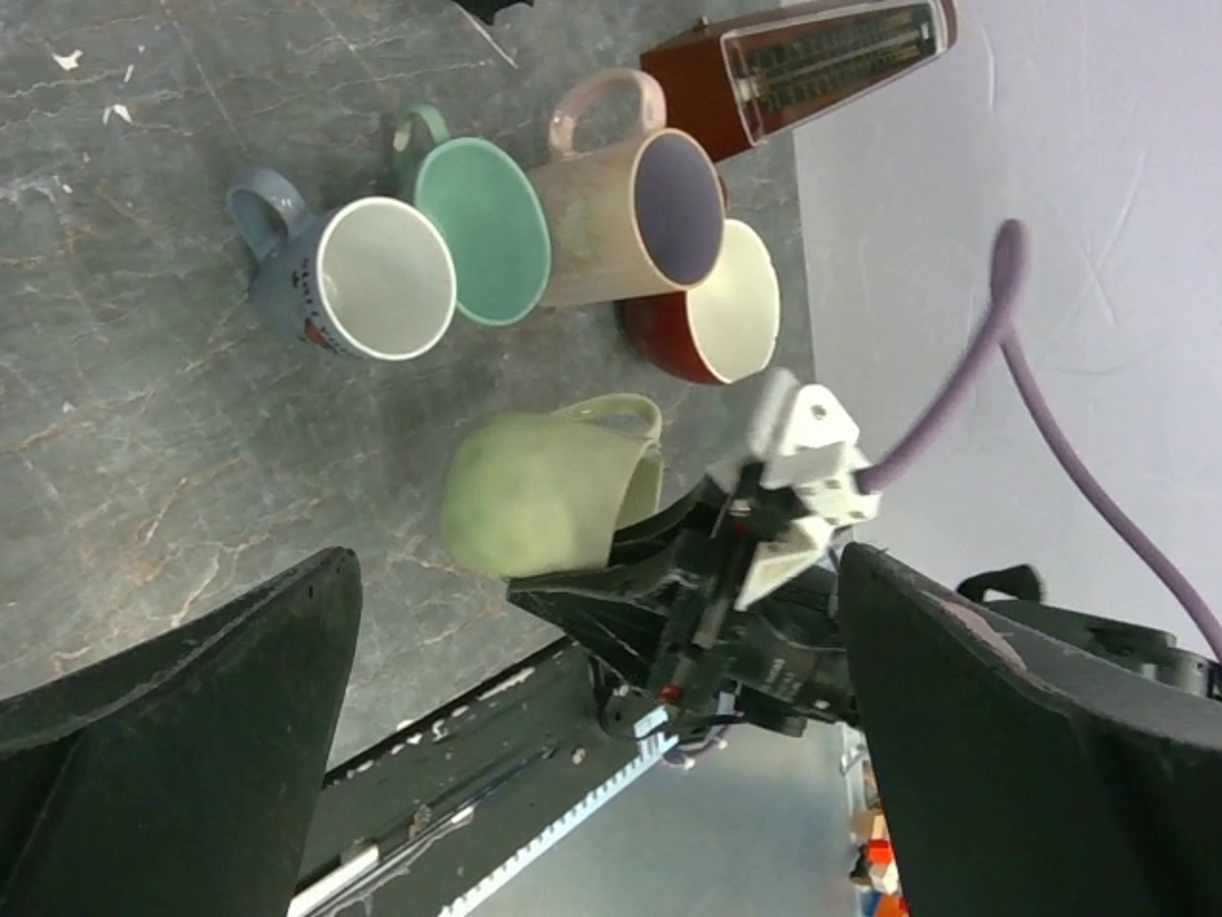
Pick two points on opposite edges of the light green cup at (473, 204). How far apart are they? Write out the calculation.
Real size ≈ 11.4 cm
Edges: (424, 106), (527, 311)
Size in the image = sqrt((527 - 424)^2 + (311 - 106)^2) = 229 px
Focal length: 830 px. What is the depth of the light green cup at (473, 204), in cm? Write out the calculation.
Depth = focal length * real size / size in the image = 830 * 11.4 / 229 = 41.3 cm
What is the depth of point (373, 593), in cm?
45.2
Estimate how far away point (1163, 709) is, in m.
0.08
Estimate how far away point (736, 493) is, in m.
0.27
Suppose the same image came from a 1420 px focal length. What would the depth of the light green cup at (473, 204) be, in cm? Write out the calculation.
Depth = focal length * real size / size in the image = 1420 * 11.4 / 229 = 70.7 cm
